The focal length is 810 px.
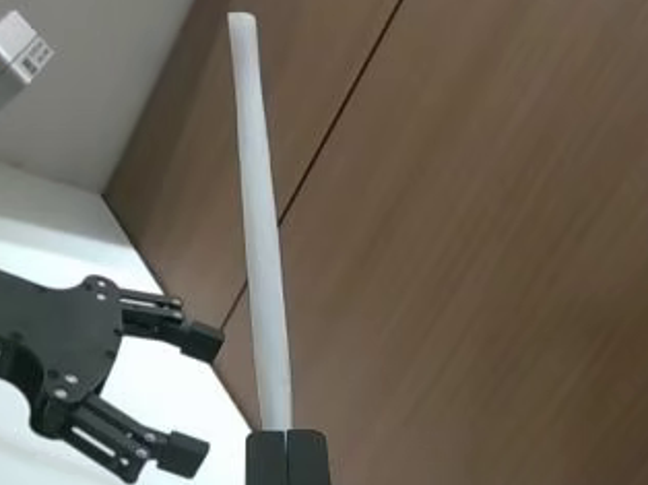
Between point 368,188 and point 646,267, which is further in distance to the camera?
point 368,188

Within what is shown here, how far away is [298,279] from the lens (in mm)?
701

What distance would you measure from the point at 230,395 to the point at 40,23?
46.3 cm

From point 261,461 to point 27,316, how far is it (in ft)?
0.758

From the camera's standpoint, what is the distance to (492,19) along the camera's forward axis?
1.944 feet

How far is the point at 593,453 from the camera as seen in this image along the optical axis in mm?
473

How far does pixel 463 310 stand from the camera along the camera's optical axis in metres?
0.563

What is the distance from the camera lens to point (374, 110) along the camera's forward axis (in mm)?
668

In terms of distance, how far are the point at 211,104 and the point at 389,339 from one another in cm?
37.1

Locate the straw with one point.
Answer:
[263,240]

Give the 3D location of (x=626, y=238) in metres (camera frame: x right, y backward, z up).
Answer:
(0.172, -0.487, 0.002)

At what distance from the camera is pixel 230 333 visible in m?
0.753

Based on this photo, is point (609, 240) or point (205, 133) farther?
point (205, 133)

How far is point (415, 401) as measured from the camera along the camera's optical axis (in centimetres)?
57.8

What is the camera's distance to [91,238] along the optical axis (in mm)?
872

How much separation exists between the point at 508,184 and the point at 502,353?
0.112 m

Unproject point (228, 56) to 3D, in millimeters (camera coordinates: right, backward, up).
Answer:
(-102, -855, 196)

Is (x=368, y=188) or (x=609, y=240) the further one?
(x=368, y=188)
